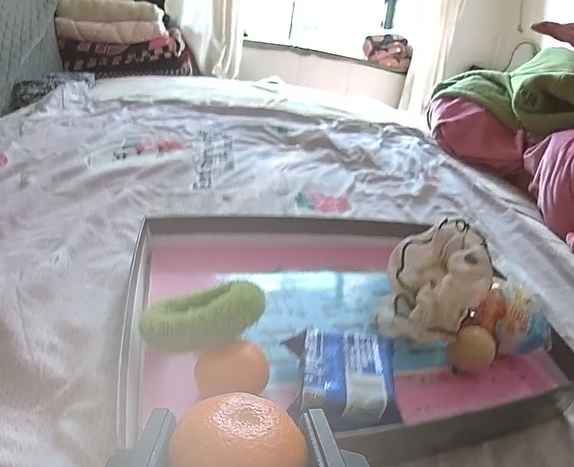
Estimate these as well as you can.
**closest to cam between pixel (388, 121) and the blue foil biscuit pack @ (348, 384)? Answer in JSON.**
{"estimate": "blue foil biscuit pack @ (348, 384)"}

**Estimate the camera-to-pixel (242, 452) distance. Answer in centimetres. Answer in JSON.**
{"estimate_cm": 8.5}

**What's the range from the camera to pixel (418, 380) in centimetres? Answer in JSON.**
{"estimate_cm": 22.9}

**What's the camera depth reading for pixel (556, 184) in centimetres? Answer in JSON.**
{"estimate_cm": 64.9}

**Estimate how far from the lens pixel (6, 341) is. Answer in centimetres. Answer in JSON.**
{"estimate_cm": 19.1}

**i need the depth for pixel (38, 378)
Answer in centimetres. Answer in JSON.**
{"estimate_cm": 18.3}

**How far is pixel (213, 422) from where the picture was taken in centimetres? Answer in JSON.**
{"estimate_cm": 9.2}

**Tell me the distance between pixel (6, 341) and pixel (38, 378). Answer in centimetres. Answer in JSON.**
{"estimate_cm": 3.5}

